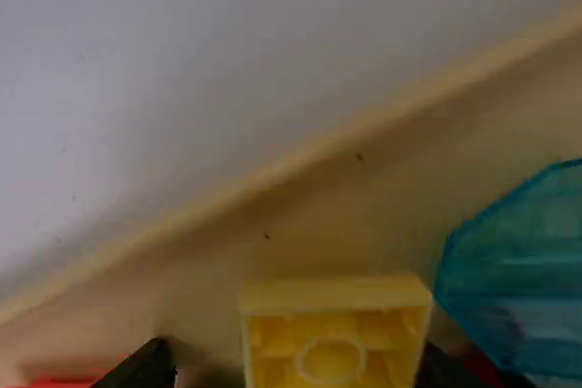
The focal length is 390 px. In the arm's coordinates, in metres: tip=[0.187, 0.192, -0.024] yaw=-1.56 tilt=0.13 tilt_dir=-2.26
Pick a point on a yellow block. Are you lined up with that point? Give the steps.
Yellow block: pixel (329, 369)
Where the gripper would land: (285, 354)
Offset right in the picture ≈ 0.006 m
Offset up in the picture ≈ 0.016 m, after correcting for the viewing angle (in raw pixels, the point is below the landing spot)
Picture right, in the arm's axes = (cos(yaw), sin(yaw)) = (cos(-1.56), sin(-1.56)) = (0.011, -1.000)
Picture up, in the arm's axes = (-sin(yaw), cos(yaw)) = (1.000, 0.011)
Move = offset right * picture right + offset up * picture up = 0.006 * (0.011, -1.000) + 0.016 * (1.000, 0.011) = (0.016, -0.006) m
Goal = tip + move = (0.187, 0.192) + (0.016, -0.006) = (0.203, 0.186) m
Length of the move = sqrt(0.016^2 + (-0.006)^2) = 0.017 m
Lined up (within 0.02 m)? 0.017 < 0.02, so yes
